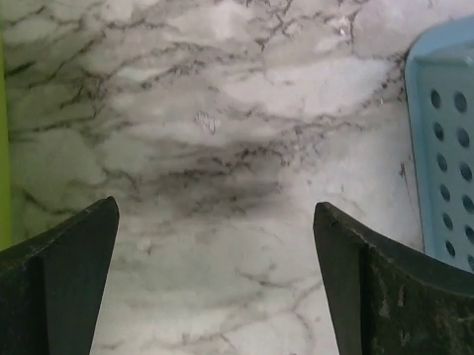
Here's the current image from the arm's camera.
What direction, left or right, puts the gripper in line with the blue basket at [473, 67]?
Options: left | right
right
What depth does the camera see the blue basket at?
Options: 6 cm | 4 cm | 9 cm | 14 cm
14 cm
